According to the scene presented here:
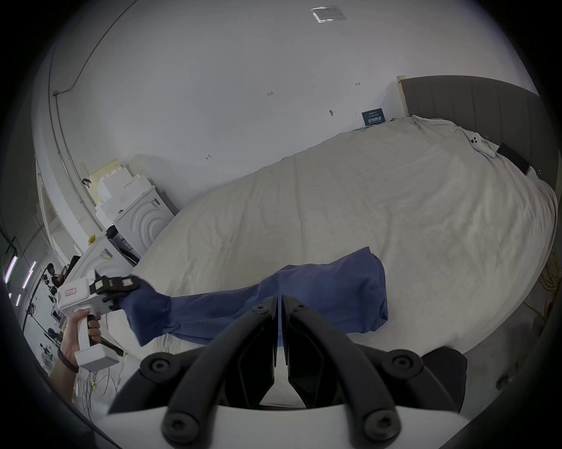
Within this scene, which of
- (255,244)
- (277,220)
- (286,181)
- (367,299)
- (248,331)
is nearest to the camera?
(248,331)

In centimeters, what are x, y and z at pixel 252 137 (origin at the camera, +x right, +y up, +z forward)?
(-20.7, 63.7, 109.2)

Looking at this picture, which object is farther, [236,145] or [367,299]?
[236,145]

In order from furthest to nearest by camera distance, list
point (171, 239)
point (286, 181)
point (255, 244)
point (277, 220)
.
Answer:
point (171, 239) > point (286, 181) > point (277, 220) > point (255, 244)

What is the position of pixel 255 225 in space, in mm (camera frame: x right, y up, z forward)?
(-82, -3, 516)

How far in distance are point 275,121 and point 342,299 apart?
117.3cm

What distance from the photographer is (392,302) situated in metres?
0.197

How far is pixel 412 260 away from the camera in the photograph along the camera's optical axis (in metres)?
0.224

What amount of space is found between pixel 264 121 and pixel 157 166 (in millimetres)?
1071

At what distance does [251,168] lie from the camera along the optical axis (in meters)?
1.234

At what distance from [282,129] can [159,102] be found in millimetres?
1063

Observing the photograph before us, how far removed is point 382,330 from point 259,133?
1.242m

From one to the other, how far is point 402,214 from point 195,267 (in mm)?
593

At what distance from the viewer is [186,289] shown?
0.414m

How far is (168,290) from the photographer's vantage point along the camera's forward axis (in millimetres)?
449

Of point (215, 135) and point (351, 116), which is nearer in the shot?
point (351, 116)

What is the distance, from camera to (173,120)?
0.977 meters

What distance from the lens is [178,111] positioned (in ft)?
3.079

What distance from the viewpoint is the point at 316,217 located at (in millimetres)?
421

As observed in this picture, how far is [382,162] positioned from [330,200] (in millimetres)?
265

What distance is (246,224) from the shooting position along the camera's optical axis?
0.545 m

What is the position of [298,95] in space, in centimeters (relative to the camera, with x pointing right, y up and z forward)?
(11.6, 87.5, 90.5)

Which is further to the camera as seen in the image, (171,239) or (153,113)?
(153,113)
